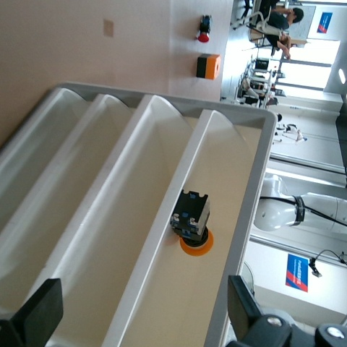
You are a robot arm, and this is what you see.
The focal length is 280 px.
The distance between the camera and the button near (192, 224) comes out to 25.0 centimeters.
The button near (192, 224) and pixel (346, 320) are 236.2 centimeters apart.
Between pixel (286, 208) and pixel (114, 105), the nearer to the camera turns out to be pixel (114, 105).
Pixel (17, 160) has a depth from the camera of 31.6 centimeters.
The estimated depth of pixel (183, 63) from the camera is 83.6 centimeters.
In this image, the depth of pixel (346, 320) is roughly 201.1 centimeters.
